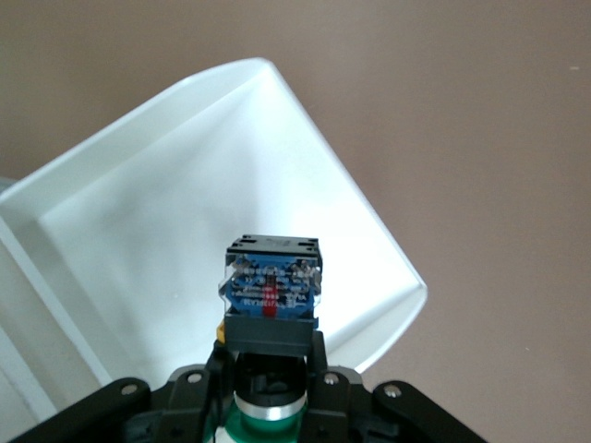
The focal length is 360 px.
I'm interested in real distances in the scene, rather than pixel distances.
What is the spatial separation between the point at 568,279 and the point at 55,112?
605 millimetres

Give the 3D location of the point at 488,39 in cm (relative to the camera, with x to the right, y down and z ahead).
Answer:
(21.8, -21.1, 40.6)

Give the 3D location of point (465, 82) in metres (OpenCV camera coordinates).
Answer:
(0.191, -0.160, 0.404)

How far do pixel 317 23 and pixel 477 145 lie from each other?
0.229 m

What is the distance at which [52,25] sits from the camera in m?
0.401

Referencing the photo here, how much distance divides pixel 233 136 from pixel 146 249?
134mm

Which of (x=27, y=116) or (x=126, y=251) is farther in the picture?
(x=27, y=116)

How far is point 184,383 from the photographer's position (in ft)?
0.378

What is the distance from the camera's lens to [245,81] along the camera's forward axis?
1.108 ft

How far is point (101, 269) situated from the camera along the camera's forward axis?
328 mm

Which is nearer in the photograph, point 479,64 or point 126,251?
point 126,251

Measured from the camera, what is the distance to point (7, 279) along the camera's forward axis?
0.273 meters

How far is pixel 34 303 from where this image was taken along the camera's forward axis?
0.287 metres

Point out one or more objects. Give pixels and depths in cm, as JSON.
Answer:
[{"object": "green cap", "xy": [265, 427], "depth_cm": 12.6}, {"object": "button", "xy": [272, 287], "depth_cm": 12.5}]

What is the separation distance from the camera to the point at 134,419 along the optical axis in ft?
0.340

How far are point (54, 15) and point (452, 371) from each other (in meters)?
0.600

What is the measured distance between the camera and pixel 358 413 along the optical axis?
0.107m

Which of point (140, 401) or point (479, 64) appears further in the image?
point (479, 64)
